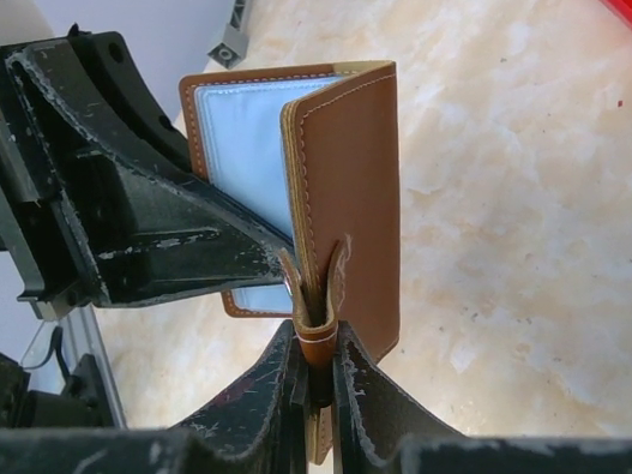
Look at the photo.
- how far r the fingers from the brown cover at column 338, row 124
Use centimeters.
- 5.8 centimeters
